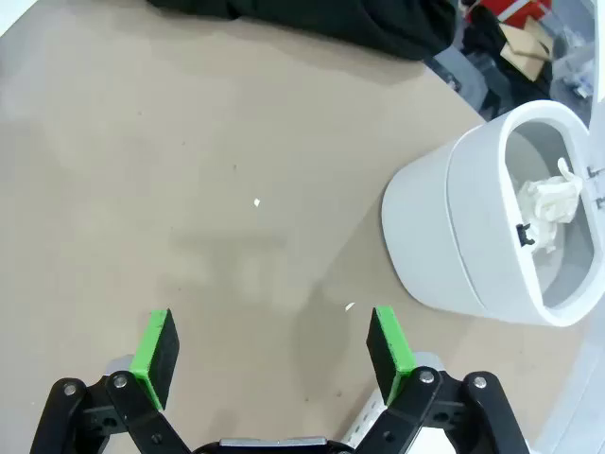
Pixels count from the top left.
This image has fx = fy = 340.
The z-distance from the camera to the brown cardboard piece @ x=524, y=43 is 36.0 in.
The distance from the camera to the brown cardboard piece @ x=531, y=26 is 45.9 in.
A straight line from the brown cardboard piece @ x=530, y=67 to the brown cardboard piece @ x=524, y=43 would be 4.5 in long.
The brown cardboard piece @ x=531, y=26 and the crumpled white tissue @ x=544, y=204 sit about 66.5 in from each other.
